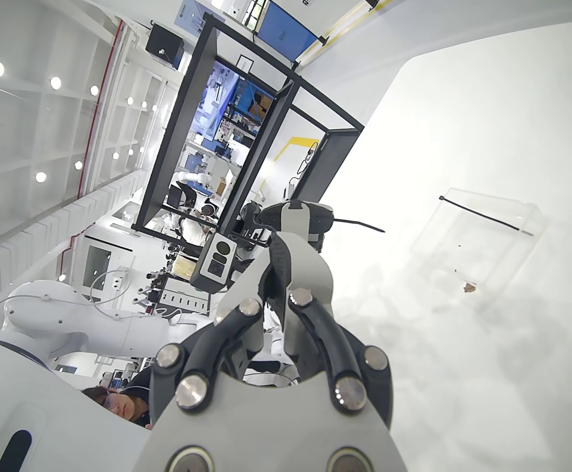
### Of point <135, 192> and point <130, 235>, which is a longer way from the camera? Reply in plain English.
Of point <135, 192> and point <130, 235>, the one farther from the camera is point <135, 192>.

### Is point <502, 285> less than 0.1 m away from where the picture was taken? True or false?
false

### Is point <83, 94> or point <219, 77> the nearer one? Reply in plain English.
Comparing how far point <83, 94> and point <219, 77> are from the camera, the nearer is point <219, 77>.

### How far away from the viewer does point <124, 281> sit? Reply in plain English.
From the look of it, point <124, 281> is 3.79 m from the camera.

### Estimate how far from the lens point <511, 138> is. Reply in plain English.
From the look of it, point <511, 138> is 0.24 m from the camera.

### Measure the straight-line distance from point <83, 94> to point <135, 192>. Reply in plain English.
Point <135, 192> lies at a distance from point <83, 94> of about 2.11 m.

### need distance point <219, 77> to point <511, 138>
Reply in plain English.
The vector from point <219, 77> to point <511, 138> has a length of 2.62 m.

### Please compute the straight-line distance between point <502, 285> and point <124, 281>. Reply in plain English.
The straight-line distance between point <502, 285> and point <124, 281> is 4.80 m.

